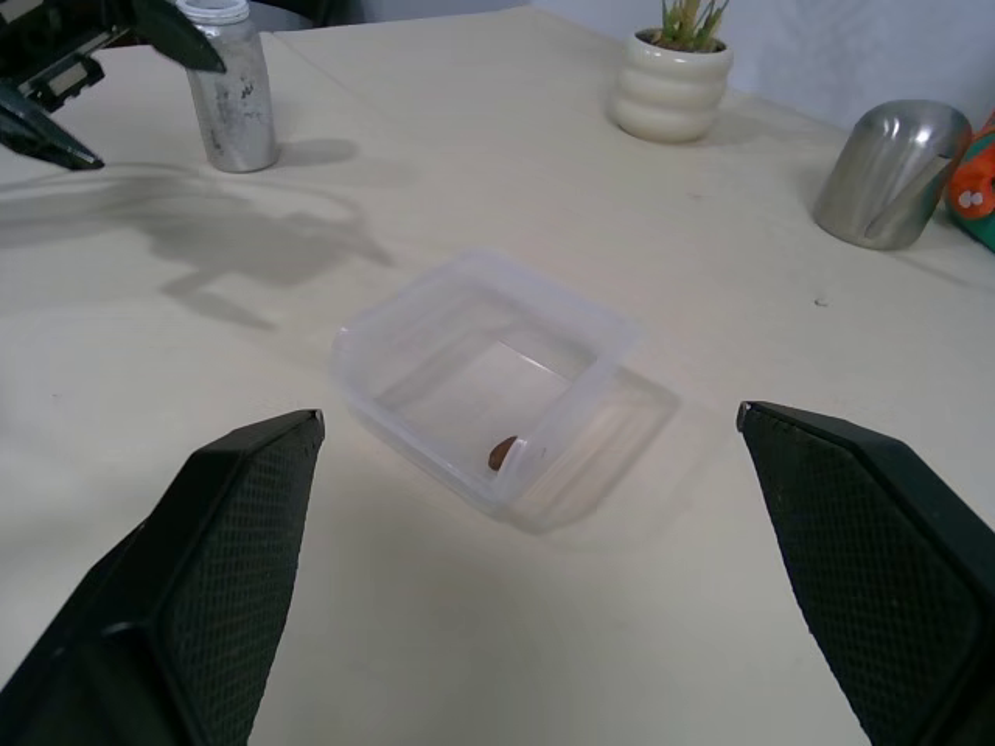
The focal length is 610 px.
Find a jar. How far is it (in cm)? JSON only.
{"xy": [235, 101], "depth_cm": 41.9}
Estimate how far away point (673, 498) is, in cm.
27.3
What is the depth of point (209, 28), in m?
0.384
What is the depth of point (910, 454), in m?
0.072
